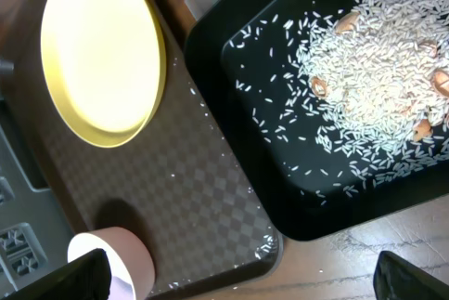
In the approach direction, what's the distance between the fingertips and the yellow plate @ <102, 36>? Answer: Around 27.9 cm forward.
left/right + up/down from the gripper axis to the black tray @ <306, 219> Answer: Move the gripper 5.7 cm right and 7.6 cm down.
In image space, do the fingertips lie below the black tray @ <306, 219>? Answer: Yes.
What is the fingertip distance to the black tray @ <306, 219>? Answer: I estimate 17.0 cm.
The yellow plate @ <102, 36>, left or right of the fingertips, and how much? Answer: That's 14.9 cm left.
